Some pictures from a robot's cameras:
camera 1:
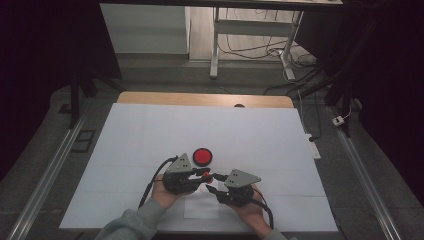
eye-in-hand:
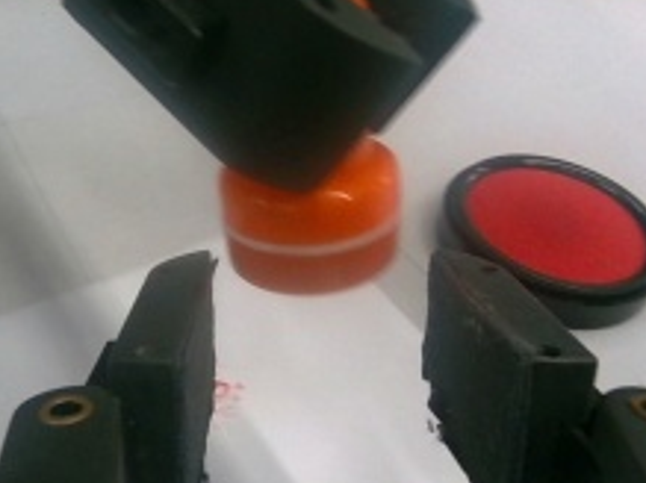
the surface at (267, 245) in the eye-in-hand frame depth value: 0.086 m
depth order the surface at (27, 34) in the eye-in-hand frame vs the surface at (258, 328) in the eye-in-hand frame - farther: The surface at (27, 34) in the eye-in-hand frame
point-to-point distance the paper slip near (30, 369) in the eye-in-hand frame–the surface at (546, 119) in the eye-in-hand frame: 0.222 m
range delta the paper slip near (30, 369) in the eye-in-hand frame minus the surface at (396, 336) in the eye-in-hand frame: -0.023 m
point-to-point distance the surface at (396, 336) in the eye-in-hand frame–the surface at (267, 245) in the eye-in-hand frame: 0.101 m
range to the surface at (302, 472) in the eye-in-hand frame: 0.146 m
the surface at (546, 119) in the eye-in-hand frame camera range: 0.277 m
